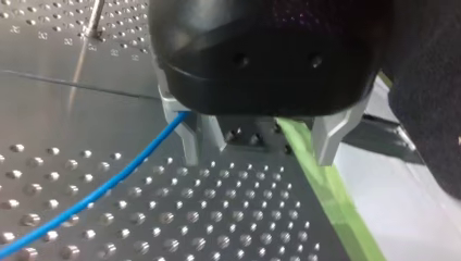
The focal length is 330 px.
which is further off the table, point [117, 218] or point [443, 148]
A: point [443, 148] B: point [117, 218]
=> A
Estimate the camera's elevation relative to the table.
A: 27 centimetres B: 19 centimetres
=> B
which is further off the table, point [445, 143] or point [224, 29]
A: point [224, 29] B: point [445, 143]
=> A
